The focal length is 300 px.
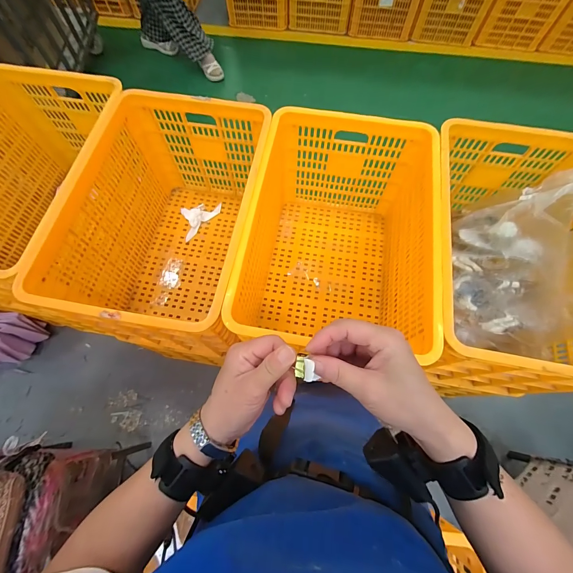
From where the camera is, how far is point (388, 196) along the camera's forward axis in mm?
986

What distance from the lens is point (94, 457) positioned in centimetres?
80.0

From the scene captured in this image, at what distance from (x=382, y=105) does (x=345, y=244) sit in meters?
1.515

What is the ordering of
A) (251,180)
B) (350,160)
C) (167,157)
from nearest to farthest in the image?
(251,180), (350,160), (167,157)

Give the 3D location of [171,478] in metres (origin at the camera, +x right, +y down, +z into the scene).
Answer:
(-0.101, 0.168, 0.261)

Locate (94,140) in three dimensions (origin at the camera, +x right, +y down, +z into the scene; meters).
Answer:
(-0.478, -0.365, 0.741)

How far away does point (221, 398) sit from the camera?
0.258m

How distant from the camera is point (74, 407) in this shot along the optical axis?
1.190 metres

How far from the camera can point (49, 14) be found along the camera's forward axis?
4.767 feet

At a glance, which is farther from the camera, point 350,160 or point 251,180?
point 350,160

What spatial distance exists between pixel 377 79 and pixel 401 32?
1.295 ft

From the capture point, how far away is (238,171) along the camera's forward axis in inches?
39.42

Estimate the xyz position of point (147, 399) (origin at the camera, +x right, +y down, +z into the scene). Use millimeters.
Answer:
(-568, 460, 1211)

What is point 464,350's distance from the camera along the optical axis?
545 mm

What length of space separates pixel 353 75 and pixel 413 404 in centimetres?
227.1

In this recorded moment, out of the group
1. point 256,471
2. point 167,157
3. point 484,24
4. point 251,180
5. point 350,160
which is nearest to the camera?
point 256,471

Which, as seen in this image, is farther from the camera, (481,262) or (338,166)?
(338,166)

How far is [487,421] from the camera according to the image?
1.231 meters

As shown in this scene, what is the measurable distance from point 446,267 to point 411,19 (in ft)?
7.255

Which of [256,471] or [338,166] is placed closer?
[256,471]

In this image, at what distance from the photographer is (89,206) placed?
74.8 cm

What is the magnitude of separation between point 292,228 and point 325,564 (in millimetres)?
956

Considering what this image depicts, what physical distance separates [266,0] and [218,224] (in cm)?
187.8
